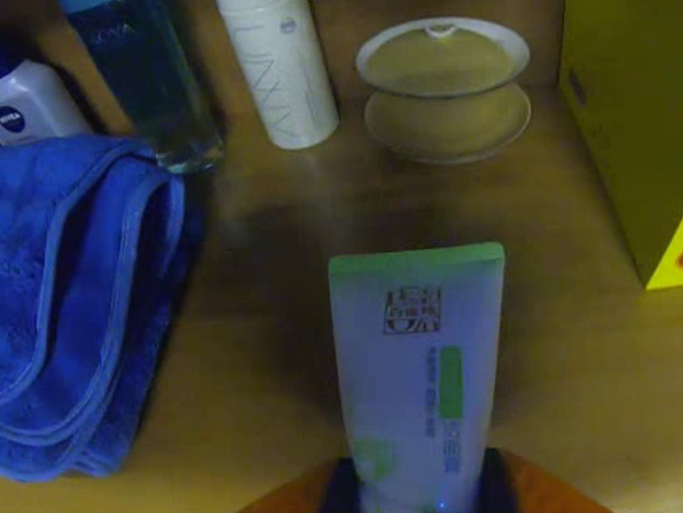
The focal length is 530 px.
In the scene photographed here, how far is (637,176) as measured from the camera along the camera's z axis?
0.647 ft

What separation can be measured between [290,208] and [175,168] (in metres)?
0.086

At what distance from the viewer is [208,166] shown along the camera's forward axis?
0.316m

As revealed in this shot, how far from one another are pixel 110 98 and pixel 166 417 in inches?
9.72

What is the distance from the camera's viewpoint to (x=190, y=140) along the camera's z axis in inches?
11.64

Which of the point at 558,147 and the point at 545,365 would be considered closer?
the point at 545,365

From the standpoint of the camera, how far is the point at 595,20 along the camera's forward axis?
0.204m

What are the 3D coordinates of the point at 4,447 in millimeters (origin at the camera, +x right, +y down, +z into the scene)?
(-154, 94, 183)

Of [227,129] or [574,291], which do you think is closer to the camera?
[574,291]

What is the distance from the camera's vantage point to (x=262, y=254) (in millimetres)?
264

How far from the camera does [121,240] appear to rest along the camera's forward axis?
0.198 m

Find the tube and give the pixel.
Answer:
(418,391)

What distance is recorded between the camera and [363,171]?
28.6 cm

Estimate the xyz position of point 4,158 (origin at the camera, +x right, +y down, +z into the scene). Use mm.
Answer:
(-183, -59, 235)

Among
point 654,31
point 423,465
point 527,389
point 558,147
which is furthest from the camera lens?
point 558,147

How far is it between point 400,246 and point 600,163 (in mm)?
115

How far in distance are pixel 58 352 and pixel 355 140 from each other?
208mm

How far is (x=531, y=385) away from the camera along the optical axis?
19.2 cm
